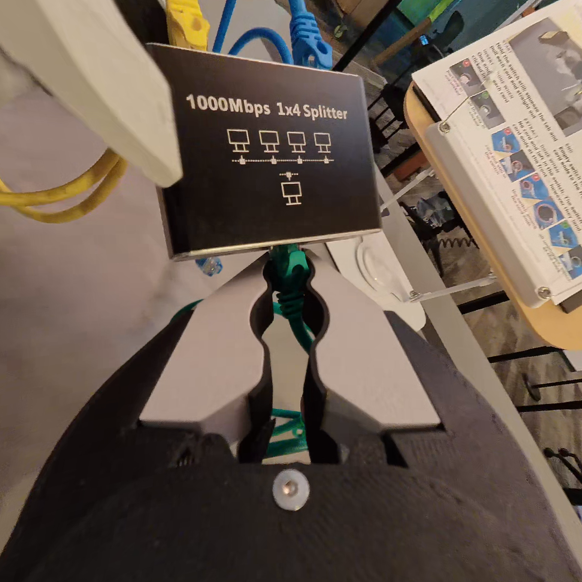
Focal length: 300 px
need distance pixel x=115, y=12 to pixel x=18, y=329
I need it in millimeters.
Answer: 187
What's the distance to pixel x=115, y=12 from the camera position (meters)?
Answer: 0.063
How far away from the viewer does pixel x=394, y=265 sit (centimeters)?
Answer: 49.9
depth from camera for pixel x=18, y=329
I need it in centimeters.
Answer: 17.7
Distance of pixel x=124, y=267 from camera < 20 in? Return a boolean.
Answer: true
